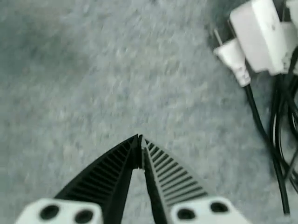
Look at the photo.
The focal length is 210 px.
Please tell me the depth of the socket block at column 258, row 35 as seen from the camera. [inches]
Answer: 6.5 in
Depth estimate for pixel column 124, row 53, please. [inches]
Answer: 7.2 in
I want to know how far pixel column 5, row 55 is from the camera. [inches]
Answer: 7.3 in
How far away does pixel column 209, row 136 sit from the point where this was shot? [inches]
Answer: 7.9 in
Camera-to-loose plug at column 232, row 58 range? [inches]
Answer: 7.2 in
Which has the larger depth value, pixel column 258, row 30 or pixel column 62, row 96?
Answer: Pixel column 62, row 96
